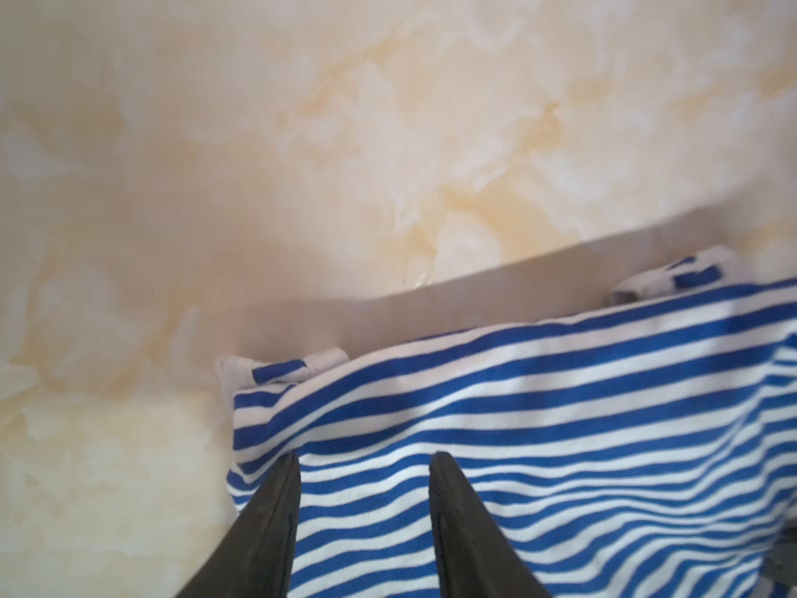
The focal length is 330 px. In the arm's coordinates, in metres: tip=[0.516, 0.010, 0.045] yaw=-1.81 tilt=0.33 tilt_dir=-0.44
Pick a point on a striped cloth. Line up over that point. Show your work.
Striped cloth: at (630, 426)
Spot straight below the gripper: (357, 464)
Offset right in the image ≈ 0.089 m
Offset up in the image ≈ 0.006 m
Image right, in the arm's axes = (cos(yaw), sin(yaw)) = (cos(-1.81), sin(-1.81)) = (-0.237, -0.972)
Image up, in the arm's axes = (-sin(yaw), cos(yaw)) = (0.972, -0.237)
Move = offset right * image right + offset up * image up = 0.089 * (-0.237, -0.972) + 0.006 * (0.972, -0.237) = (-0.015, -0.088) m
Goal = tip + move = (0.516, 0.010) + (-0.015, -0.088) = (0.501, -0.078) m
Distance to move = sqrt((-0.015)^2 + (-0.088)^2) = 0.089 m
Lined up to begin with (within 0.02 m)? 0.089 >= 0.02, so no
